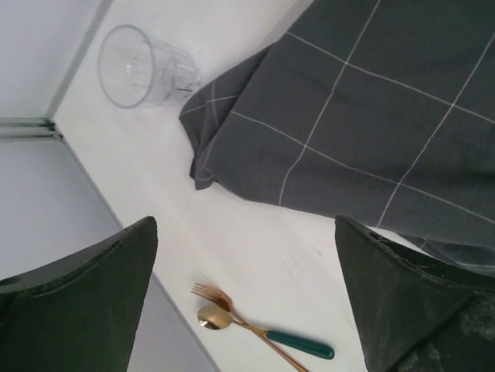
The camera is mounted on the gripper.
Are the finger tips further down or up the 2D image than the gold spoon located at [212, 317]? up
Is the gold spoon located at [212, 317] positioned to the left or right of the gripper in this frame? left
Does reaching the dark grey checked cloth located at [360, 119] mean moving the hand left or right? right
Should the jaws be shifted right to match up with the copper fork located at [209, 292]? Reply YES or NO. NO
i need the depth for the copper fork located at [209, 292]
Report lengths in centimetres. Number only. 42.8
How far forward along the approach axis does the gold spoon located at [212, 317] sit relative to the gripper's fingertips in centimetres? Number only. 4.2
